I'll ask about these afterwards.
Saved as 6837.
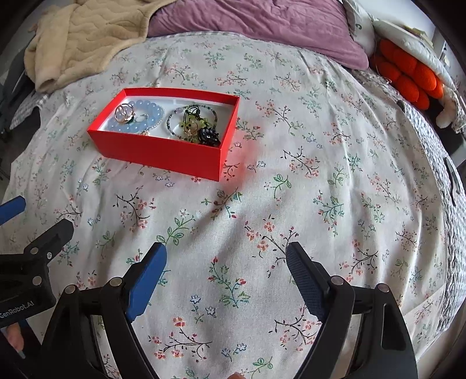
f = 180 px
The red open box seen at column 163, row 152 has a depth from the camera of 18.0 cm.
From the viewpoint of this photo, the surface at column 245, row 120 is 25.1 cm away.
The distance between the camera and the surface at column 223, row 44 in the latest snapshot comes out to 31.3 cm.
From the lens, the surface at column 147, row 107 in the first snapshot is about 20.4 cm away.
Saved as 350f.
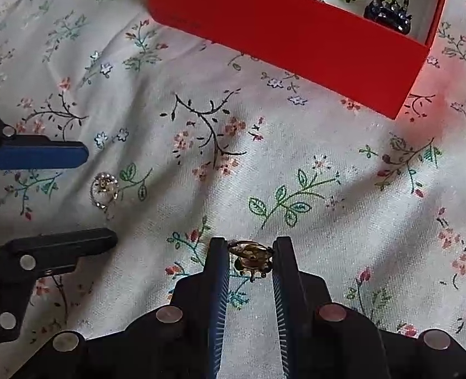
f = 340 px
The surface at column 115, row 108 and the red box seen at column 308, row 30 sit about 11.8 cm from each other.
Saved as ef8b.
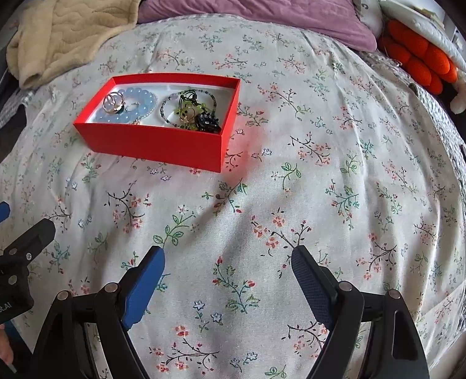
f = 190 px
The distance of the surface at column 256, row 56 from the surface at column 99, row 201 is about 34.2 cm.
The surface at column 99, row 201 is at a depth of 16.9 cm.
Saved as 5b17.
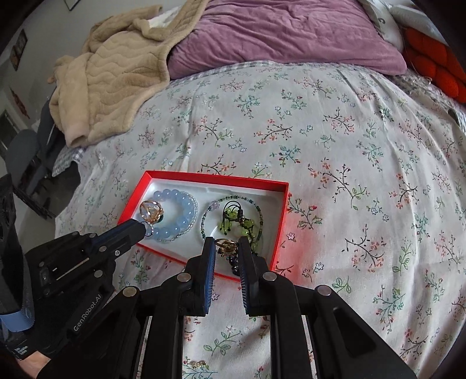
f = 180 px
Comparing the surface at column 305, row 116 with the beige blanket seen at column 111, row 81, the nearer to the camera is the surface at column 305, row 116.
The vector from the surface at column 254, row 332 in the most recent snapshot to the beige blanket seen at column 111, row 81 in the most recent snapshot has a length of 81.6 cm.
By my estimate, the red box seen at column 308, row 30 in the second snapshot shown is 15.6 cm from the camera.
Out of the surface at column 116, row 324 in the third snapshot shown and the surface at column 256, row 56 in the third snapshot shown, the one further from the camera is the surface at column 256, row 56 in the third snapshot shown.
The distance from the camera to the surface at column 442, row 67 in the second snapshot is 18.2 cm.
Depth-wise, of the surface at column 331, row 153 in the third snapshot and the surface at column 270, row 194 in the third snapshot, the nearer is the surface at column 270, row 194 in the third snapshot.
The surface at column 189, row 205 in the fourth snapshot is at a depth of 19.2 cm.
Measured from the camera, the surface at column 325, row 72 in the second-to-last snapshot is 28.1 cm away.
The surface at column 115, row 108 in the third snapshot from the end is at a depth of 19.2 cm.
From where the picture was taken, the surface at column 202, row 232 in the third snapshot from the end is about 15.7 cm away.
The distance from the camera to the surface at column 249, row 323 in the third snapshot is 12.7 cm.
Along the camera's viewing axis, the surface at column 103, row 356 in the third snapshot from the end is 7.1 cm out.
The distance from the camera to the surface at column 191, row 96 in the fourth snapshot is 33.6 cm.
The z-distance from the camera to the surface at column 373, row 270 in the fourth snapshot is 12.6 cm.
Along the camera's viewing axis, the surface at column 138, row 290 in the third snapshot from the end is 14.8 cm out.
